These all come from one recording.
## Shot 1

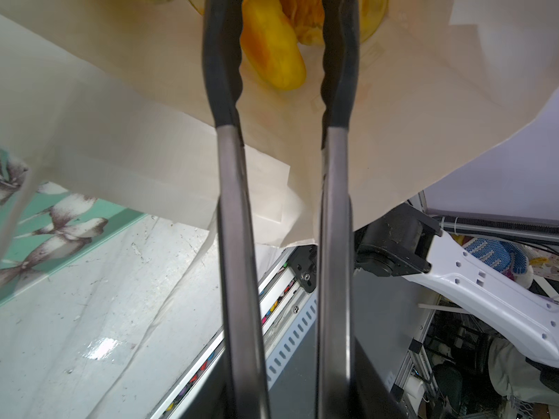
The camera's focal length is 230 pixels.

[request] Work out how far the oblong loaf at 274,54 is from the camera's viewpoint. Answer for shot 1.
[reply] 19.2 cm.
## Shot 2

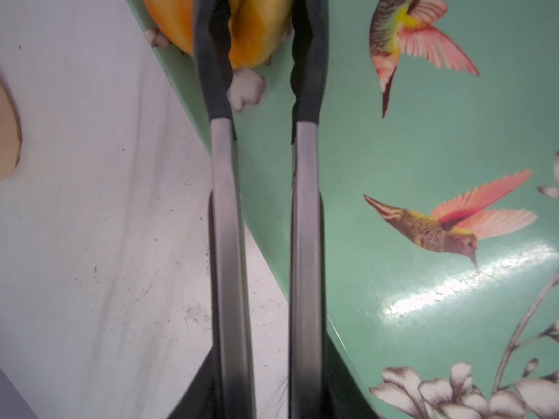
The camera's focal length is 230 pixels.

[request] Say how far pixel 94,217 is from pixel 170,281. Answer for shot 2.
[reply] 8.6 cm.
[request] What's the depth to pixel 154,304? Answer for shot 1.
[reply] 24.6 cm.
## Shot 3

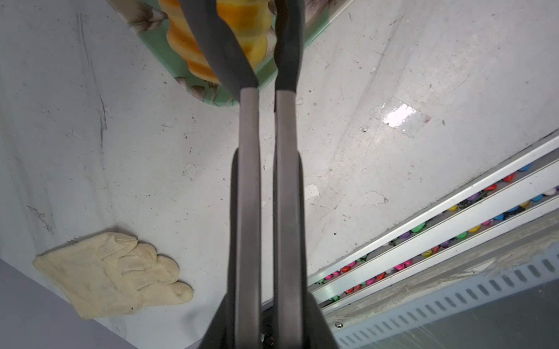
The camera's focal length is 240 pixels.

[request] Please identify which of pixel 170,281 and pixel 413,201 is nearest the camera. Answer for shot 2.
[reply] Pixel 413,201.
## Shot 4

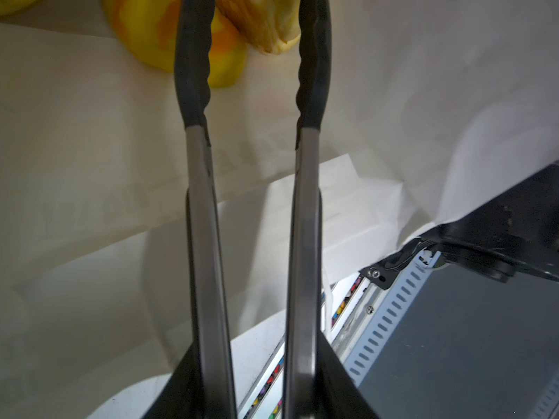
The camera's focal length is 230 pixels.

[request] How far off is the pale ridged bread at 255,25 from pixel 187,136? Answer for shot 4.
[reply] 10.5 cm.
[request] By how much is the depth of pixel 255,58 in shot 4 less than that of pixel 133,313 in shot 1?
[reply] 6.8 cm.
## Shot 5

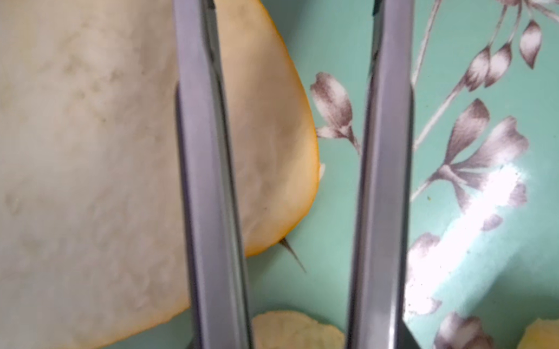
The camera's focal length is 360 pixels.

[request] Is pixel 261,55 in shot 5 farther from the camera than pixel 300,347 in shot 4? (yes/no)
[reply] Yes.
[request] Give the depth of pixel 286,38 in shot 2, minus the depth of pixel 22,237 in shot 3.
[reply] -22.9 cm.
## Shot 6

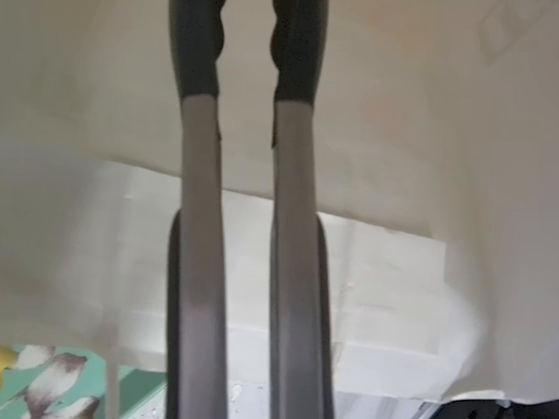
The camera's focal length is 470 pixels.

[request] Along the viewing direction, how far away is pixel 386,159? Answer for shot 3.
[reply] 20.2 cm.
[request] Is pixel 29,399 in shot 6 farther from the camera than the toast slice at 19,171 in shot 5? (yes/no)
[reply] Yes.
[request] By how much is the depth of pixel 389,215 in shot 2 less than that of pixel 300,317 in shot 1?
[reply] 24.1 cm.
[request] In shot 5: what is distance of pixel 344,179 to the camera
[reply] 13.4 cm.
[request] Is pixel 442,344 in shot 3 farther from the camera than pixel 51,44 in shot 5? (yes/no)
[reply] Yes.
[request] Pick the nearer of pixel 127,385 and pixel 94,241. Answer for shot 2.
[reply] Pixel 94,241.
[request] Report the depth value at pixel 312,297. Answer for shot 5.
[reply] 14.3 cm.
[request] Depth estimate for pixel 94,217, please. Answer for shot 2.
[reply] 20.3 cm.
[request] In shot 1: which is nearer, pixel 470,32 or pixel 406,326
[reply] Pixel 470,32.
